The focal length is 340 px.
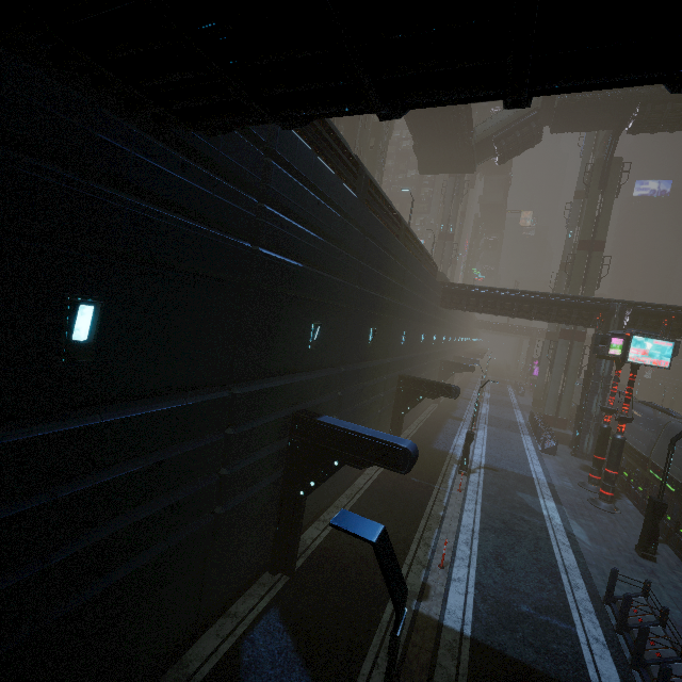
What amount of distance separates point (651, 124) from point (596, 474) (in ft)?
97.4

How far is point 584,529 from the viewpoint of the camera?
51.6 feet

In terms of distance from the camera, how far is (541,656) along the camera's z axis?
29.1 feet

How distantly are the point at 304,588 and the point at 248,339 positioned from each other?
7.51 meters

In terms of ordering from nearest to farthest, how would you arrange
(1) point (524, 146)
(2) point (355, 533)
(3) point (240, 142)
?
(2) point (355, 533) < (3) point (240, 142) < (1) point (524, 146)

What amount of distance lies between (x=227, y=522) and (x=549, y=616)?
10.0 m

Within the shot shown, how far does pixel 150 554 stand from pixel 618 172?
1775 inches

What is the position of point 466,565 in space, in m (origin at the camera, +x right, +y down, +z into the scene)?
(4.38, 7.85, 11.94)

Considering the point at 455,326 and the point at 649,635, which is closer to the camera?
the point at 649,635

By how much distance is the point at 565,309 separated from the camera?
26.1 m

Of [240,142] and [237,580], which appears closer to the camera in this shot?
[240,142]

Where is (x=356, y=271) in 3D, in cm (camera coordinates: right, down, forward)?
(56, -252, 1232)

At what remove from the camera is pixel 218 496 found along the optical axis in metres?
7.77

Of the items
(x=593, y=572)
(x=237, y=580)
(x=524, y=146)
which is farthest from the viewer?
(x=524, y=146)

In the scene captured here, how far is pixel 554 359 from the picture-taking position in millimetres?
35500

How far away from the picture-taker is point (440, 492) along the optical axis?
17.0m

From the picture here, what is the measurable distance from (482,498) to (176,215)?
18.2 meters

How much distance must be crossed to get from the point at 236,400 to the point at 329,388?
4.80 m

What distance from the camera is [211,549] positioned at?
8.01 meters

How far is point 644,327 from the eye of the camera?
2441 centimetres

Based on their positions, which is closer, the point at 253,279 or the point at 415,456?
the point at 253,279

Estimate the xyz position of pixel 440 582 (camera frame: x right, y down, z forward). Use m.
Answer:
(3.19, 7.72, 10.91)

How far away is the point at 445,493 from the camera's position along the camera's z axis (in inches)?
671
